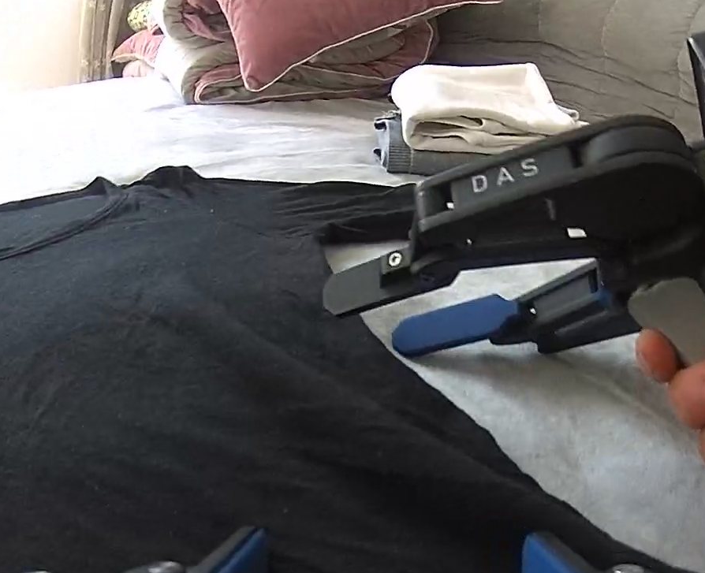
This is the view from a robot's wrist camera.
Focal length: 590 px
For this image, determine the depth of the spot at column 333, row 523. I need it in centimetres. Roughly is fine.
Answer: Approximately 15 cm.
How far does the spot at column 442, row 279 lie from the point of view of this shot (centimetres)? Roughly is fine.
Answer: 20 cm or so.
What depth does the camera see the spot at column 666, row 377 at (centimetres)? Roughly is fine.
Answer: The spot at column 666, row 377 sits about 18 cm away.
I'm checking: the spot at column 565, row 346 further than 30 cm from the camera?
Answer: Nope
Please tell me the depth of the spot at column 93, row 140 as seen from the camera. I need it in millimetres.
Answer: Estimated at 660 mm.
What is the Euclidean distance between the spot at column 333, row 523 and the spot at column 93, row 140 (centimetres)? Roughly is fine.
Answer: Around 64 cm, point to point.
